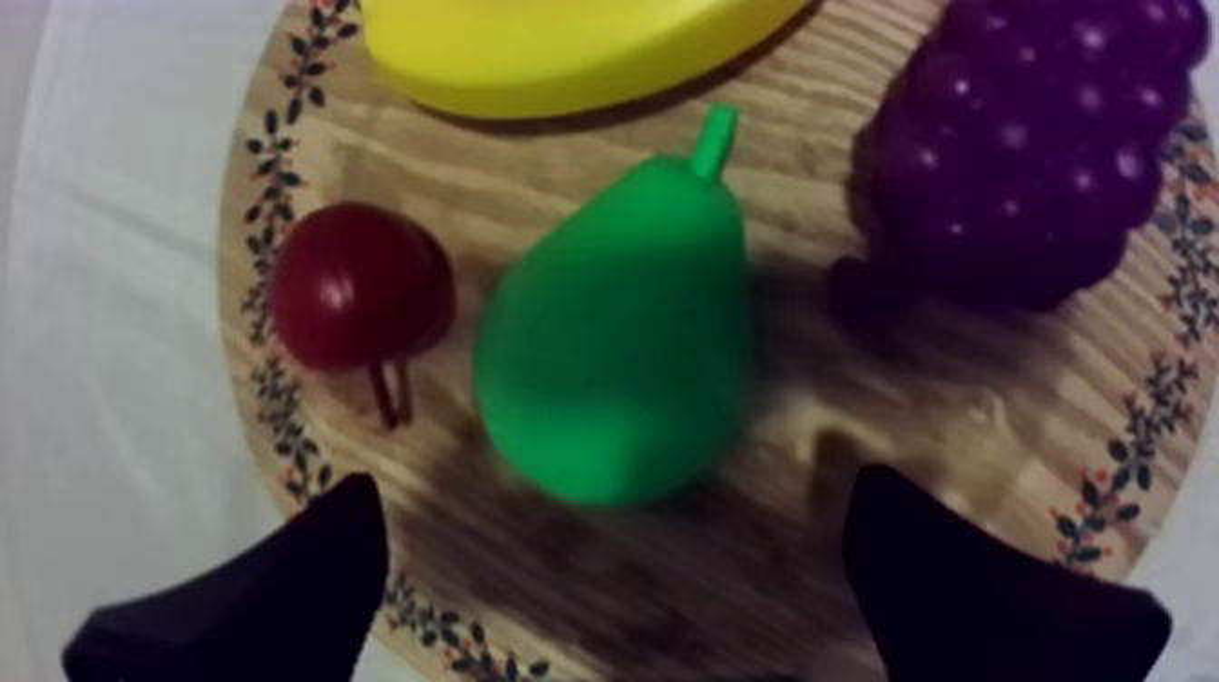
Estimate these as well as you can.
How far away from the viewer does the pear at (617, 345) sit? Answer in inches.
5.6 inches.
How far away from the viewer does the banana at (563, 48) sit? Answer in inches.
6.4 inches.
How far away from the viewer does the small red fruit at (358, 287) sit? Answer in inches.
7.1 inches.
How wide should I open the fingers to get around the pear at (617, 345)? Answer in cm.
6.0 centimetres.
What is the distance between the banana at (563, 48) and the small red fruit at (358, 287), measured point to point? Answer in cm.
8.3 centimetres.
